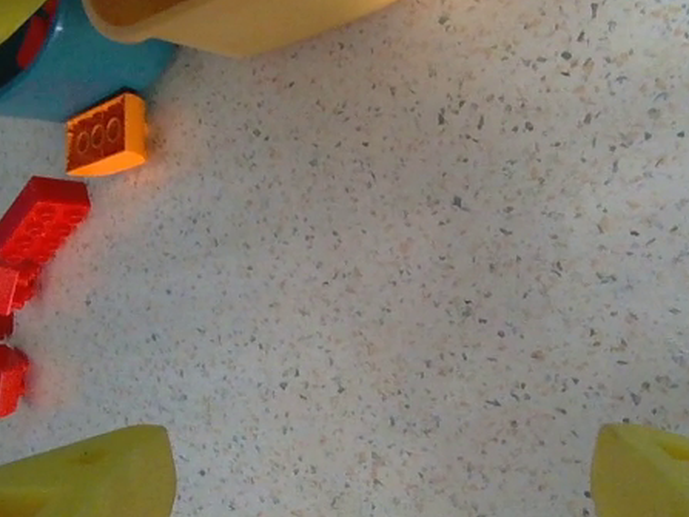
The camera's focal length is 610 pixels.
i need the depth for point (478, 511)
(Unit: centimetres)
About 20.0 cm from the camera.

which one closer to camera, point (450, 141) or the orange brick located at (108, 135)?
That's point (450, 141).

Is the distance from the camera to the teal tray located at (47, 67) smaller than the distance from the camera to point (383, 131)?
no

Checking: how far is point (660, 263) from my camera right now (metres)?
The depth is 0.166 m.

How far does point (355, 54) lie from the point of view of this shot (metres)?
Roughly 0.241 m.

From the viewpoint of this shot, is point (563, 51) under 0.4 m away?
yes

